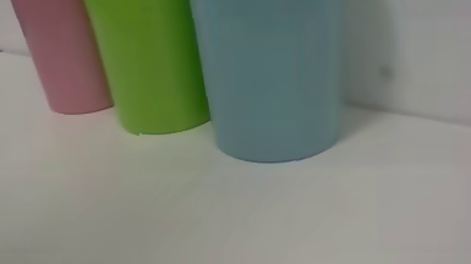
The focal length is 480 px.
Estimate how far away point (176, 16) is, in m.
0.545
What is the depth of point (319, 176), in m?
0.489
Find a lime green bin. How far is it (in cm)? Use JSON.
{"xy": [137, 5], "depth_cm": 53.2}
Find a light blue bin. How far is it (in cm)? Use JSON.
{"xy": [268, 18], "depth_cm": 43.7}
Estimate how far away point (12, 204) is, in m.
0.534
